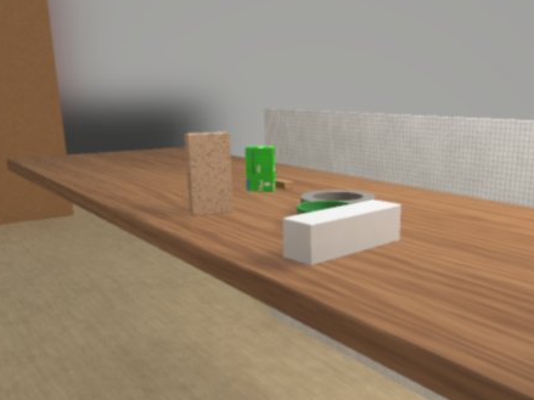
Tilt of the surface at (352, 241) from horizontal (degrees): 90
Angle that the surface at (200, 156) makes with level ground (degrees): 90
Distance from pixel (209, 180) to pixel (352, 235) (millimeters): 292
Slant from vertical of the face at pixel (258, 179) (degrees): 0
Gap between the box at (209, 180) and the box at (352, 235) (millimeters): 239
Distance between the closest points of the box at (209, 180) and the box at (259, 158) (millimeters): 167
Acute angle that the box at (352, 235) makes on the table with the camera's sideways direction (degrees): 40
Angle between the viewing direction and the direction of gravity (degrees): 79
